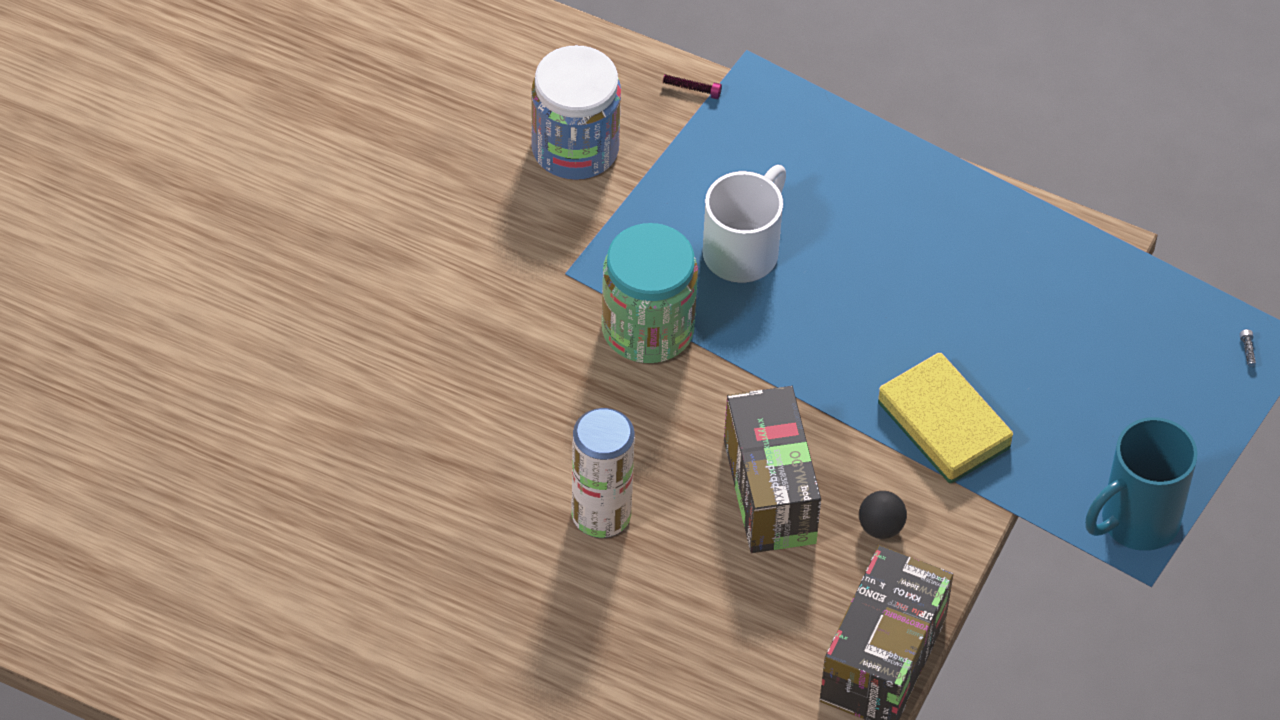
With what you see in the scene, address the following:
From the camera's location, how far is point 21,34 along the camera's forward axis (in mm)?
3875

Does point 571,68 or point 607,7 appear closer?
point 571,68

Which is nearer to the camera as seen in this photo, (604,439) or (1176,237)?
(604,439)

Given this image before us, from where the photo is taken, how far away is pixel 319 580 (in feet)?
11.592

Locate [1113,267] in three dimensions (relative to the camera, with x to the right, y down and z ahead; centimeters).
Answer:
(43.9, -8.6, 374.5)

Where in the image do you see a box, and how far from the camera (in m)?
(885,636), 3.425 m

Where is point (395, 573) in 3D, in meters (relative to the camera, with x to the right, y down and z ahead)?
(-0.214, 0.187, 3.539)

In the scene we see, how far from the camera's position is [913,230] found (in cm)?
376.4

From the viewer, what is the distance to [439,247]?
3.742 m

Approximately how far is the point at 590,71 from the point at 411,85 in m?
0.212

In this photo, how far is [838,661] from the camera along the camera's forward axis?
341.0 centimetres

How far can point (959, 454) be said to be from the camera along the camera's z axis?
3.593 metres

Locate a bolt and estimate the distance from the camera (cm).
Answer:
(1248,346), 368.6 cm

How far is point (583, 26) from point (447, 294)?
34.3 centimetres

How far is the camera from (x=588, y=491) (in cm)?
350.4

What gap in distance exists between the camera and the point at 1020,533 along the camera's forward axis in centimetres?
468.5

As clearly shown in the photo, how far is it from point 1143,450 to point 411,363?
664 millimetres

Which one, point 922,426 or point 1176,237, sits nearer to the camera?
point 922,426

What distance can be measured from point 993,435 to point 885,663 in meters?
0.293
